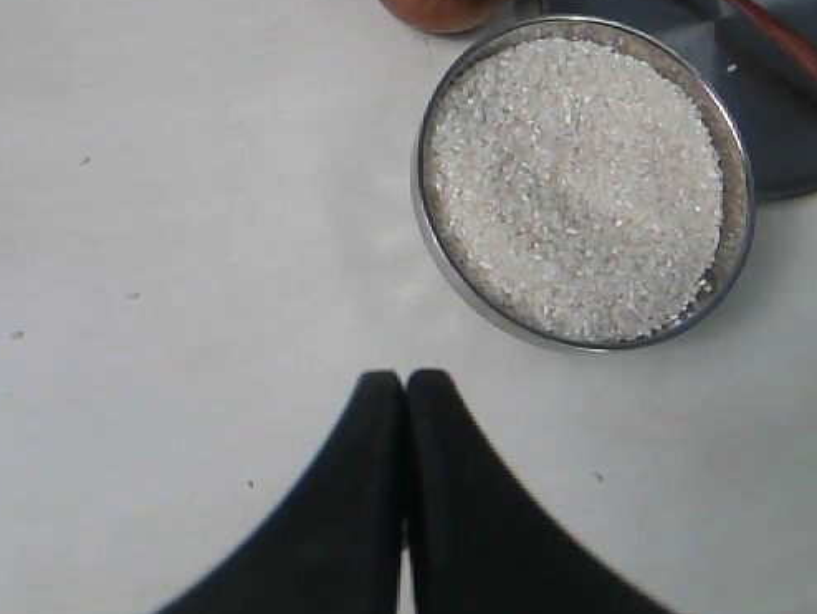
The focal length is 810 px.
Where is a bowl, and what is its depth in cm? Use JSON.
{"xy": [622, 38], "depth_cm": 34.3}
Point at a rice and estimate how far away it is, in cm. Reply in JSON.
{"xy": [574, 186], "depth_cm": 33.0}
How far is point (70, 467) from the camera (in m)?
0.313
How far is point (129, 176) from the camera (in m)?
0.350
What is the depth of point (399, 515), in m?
0.091
